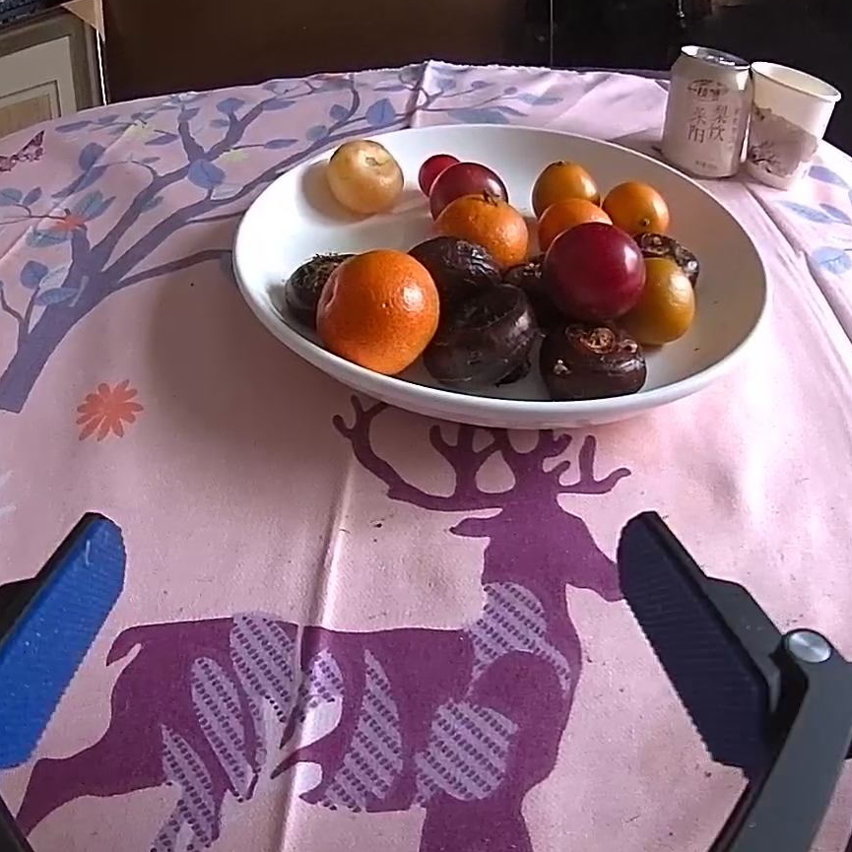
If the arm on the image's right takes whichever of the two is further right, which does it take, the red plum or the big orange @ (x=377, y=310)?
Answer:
The red plum.
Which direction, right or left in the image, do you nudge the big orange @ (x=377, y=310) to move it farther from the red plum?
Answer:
Left.
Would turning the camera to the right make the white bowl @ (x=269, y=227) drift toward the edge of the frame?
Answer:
Yes.
